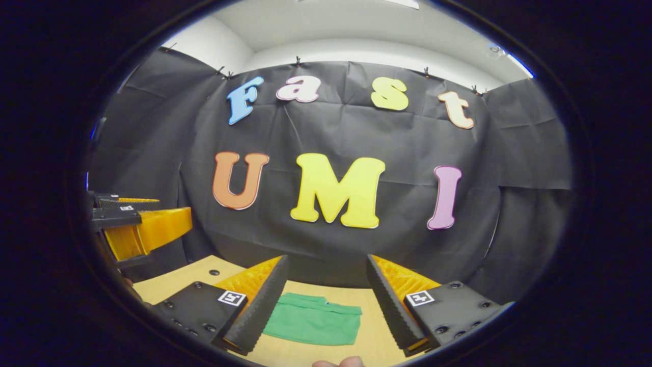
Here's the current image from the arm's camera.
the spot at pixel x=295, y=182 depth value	651mm.
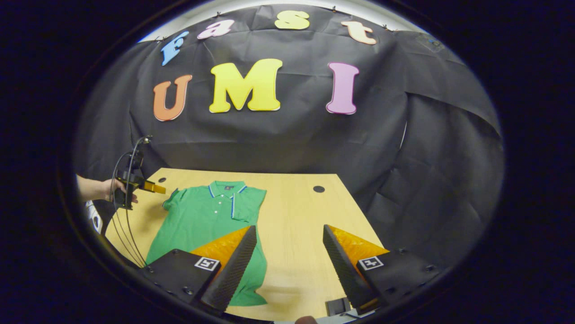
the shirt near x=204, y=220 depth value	411mm.
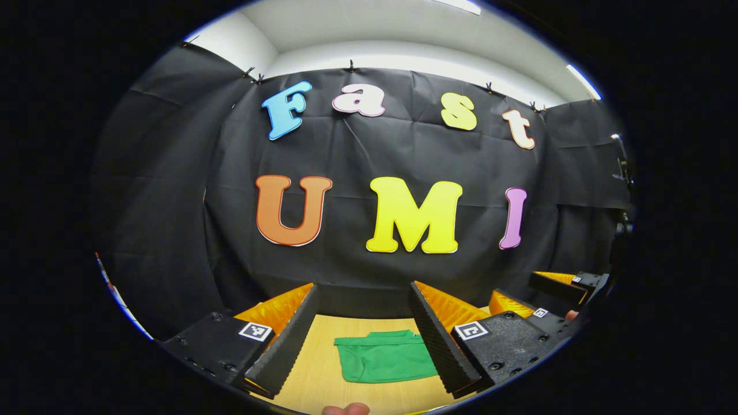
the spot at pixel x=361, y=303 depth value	603mm.
